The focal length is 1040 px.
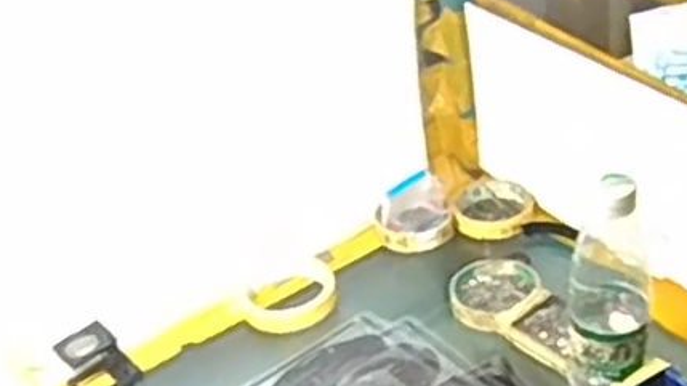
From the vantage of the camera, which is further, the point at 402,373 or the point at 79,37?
the point at 79,37

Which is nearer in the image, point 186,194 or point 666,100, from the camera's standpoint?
point 666,100

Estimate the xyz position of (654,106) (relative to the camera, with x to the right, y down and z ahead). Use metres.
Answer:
(0.278, -0.079, 0.912)

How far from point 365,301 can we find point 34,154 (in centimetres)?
35.4

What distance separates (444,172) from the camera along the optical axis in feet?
3.923

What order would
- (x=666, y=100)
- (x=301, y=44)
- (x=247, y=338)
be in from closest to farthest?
(x=666, y=100), (x=247, y=338), (x=301, y=44)

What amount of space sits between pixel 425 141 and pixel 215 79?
232 mm

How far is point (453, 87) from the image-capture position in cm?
115.7

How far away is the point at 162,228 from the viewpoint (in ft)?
3.741

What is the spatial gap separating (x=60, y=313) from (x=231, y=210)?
0.201 metres

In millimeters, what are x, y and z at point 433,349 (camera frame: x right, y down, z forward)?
(82, 145, 953)

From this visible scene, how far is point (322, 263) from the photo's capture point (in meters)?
1.073

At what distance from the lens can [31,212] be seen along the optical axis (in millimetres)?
1079

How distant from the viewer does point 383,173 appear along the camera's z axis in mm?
1171

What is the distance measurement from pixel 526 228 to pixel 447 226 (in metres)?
0.084

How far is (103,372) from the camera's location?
990 millimetres

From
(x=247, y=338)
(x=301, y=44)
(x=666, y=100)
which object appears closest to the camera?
(x=666, y=100)

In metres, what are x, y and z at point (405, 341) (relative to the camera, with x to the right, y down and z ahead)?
(0.058, 0.139, 0.963)

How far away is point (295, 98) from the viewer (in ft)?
3.746

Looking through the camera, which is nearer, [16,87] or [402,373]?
[402,373]

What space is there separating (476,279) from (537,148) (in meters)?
0.169

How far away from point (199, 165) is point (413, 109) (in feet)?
0.771

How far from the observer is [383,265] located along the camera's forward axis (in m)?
1.122
